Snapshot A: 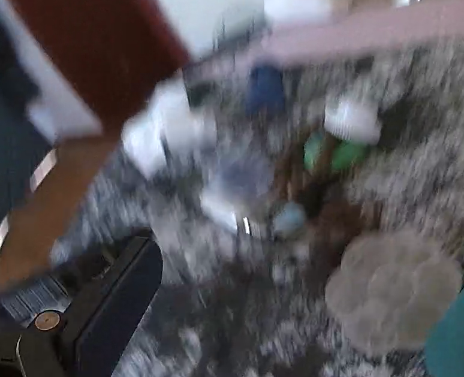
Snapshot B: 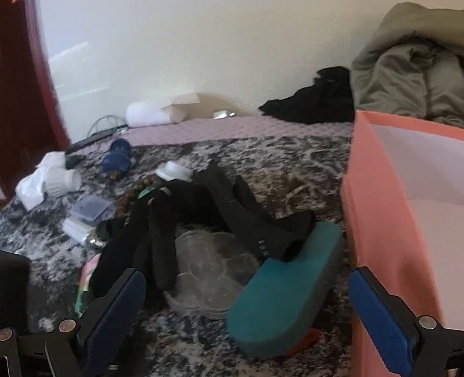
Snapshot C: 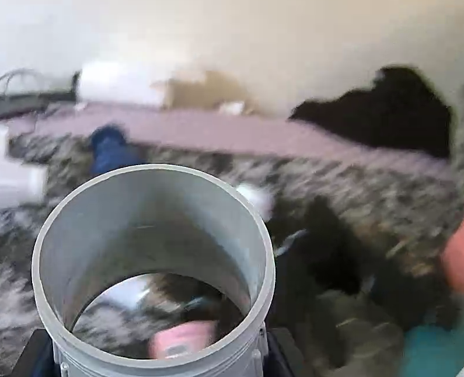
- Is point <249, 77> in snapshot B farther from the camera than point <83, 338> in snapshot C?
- yes
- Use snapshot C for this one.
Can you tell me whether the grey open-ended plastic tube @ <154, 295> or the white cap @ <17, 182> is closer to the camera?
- the grey open-ended plastic tube
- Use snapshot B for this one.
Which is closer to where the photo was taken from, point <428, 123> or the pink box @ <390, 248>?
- the pink box @ <390, 248>
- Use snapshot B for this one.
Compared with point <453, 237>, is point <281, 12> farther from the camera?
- yes
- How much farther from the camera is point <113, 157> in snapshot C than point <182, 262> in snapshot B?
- 0.194 m
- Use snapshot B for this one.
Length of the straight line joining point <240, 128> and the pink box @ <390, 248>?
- 0.489 m
